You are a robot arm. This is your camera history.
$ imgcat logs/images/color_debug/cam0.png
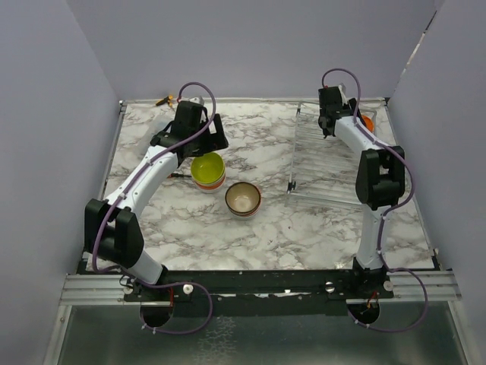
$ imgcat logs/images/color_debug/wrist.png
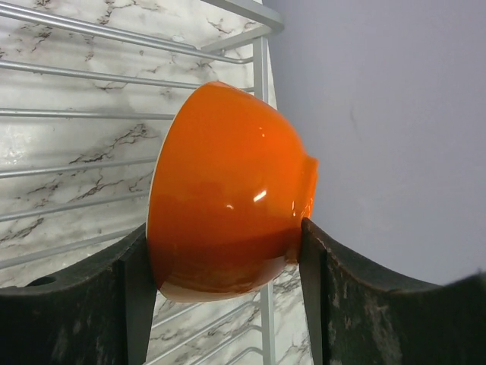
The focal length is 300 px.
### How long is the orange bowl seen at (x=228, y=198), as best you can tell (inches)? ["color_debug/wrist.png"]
~3.7 inches.

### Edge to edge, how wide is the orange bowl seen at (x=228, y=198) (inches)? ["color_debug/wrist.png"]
~2.5 inches.

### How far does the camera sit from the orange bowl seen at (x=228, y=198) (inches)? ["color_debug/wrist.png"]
~4.4 inches.

